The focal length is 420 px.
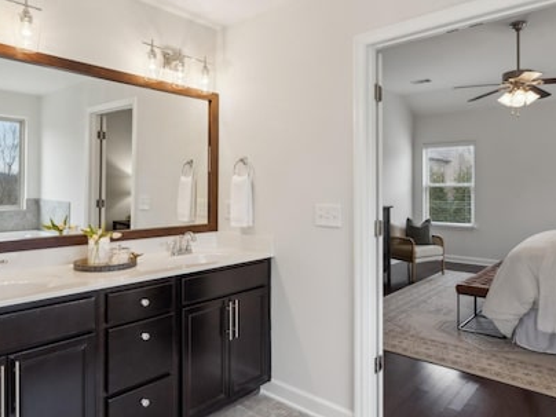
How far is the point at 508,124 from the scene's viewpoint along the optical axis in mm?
6393

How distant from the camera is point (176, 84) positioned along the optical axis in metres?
2.70

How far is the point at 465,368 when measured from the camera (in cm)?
300

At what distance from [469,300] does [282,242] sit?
115 inches

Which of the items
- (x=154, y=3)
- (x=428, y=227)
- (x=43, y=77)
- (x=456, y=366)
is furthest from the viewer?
(x=428, y=227)

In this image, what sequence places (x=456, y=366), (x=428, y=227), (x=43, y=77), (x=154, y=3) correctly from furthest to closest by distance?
(x=428, y=227) → (x=456, y=366) → (x=154, y=3) → (x=43, y=77)

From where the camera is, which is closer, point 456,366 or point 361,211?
point 361,211

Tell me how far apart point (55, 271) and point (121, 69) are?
3.87 ft

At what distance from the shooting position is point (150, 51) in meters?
2.54

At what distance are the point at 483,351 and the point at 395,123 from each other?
4.08m

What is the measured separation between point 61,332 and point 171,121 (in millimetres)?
1458

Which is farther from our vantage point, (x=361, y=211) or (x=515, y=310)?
(x=515, y=310)

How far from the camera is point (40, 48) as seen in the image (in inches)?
82.4

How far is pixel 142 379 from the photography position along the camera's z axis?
198 cm

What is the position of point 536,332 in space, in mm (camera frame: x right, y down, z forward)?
(1978, 947, 3253)

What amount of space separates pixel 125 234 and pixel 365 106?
153cm

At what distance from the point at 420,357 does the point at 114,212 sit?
2.41m

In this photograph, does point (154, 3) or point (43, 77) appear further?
point (154, 3)

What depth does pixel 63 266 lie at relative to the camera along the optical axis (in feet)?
7.22

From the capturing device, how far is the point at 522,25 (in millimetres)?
3374

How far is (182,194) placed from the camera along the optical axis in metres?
2.77

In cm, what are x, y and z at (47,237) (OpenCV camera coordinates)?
(-117, 15, 216)

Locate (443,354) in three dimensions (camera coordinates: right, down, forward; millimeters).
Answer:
(1258, 1104, 3221)
